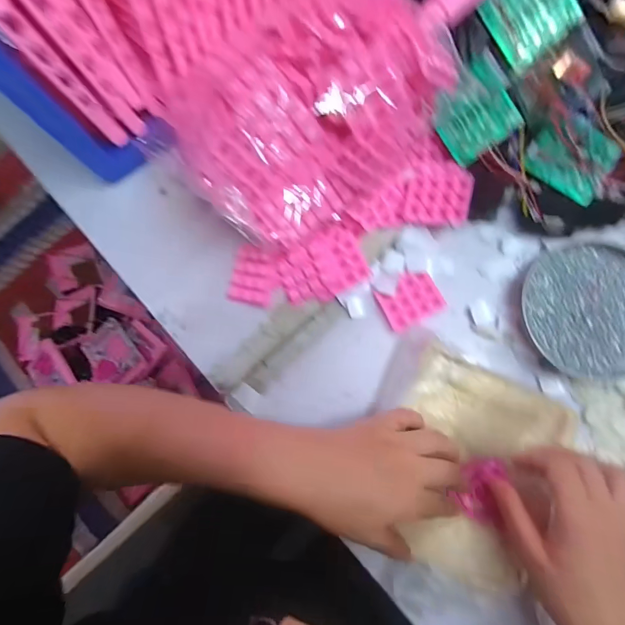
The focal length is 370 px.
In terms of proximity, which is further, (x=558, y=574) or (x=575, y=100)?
(x=575, y=100)

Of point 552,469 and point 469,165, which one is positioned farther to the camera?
point 469,165

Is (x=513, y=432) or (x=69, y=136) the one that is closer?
(x=513, y=432)

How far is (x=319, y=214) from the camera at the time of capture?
13.51 inches

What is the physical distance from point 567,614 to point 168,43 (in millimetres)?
557

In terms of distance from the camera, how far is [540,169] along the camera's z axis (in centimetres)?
35.7

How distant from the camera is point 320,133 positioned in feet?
1.025

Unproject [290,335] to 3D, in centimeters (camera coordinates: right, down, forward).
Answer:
(-2.2, 2.5, 38.3)

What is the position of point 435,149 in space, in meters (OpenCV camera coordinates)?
(0.130, -0.171, 0.386)

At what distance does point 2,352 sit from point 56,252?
315 millimetres

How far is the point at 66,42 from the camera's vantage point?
0.307 meters

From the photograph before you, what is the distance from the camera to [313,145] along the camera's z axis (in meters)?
0.315

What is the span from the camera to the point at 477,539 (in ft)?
1.012

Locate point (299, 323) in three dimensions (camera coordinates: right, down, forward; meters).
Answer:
(-0.012, 0.012, 0.384)

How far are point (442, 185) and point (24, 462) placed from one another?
1.355ft

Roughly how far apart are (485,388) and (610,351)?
0.414 feet

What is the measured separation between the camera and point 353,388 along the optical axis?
1.209 feet

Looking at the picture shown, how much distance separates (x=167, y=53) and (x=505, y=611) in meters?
0.601

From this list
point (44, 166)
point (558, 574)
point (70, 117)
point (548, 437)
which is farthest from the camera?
point (44, 166)

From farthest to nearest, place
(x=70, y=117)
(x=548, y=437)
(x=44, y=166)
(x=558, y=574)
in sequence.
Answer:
1. (x=44, y=166)
2. (x=70, y=117)
3. (x=548, y=437)
4. (x=558, y=574)

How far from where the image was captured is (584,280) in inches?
14.07

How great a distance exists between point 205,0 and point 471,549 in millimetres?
542

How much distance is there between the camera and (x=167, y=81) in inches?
14.67
